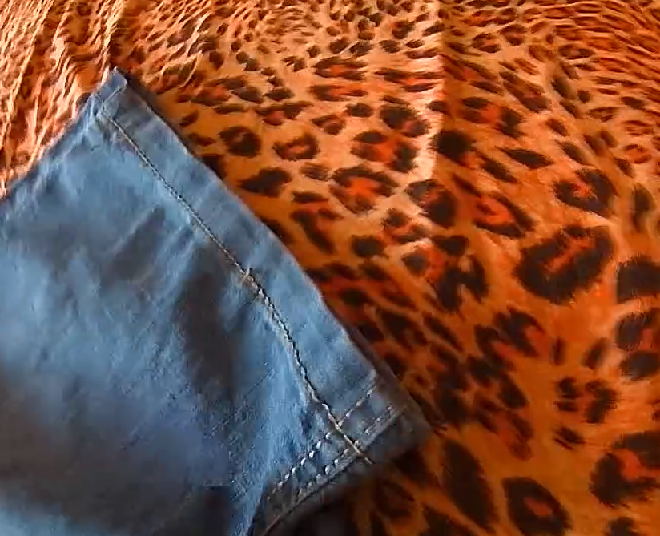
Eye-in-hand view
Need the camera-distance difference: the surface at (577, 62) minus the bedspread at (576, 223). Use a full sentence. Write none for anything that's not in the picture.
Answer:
The additional distance from the camera to the surface at (577, 62), beyond the bedspread at (576, 223), is 2.2 cm.
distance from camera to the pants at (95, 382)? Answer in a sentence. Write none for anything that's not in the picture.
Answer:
The distance from the camera to the pants at (95, 382) comes out to 13.7 cm.
